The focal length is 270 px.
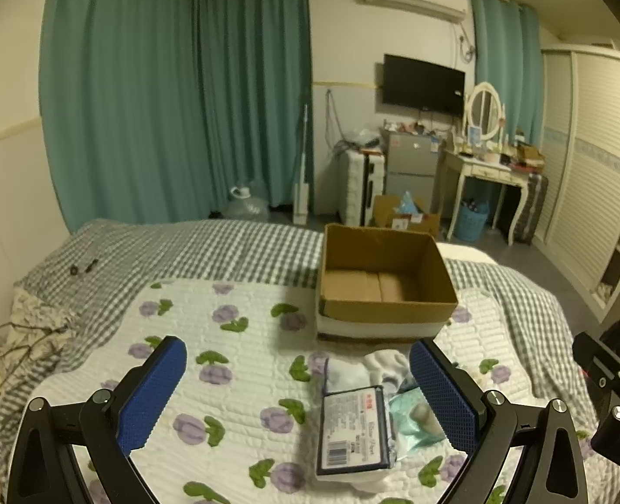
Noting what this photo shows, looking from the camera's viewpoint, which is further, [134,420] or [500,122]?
[500,122]

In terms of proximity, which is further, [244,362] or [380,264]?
[380,264]

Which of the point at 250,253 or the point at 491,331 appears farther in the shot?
the point at 250,253

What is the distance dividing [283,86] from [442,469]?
2.373 m

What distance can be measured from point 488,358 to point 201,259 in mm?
637

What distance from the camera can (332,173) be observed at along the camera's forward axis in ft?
7.278

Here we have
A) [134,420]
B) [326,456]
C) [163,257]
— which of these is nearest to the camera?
[134,420]

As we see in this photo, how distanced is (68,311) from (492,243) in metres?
2.702

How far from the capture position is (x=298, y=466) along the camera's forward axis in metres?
0.261

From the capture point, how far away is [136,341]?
38.1 centimetres

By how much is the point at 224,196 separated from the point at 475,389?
2458mm

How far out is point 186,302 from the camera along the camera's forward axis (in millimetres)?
468

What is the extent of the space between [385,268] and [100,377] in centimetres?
58.2

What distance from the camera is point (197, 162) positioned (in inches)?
75.59

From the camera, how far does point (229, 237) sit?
0.652 meters

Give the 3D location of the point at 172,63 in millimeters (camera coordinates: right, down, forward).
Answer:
(-911, -1310, 1326)

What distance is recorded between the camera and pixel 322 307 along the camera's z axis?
0.373m

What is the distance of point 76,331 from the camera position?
365 millimetres

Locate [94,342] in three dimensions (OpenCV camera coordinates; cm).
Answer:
(-39.0, 16.2, 35.1)

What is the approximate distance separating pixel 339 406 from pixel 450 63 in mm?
2505

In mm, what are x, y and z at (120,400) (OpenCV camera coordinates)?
(-56, 44, 56)

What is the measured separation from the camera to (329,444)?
0.246 metres

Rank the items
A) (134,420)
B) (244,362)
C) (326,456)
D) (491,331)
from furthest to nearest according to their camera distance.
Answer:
(491,331), (244,362), (326,456), (134,420)
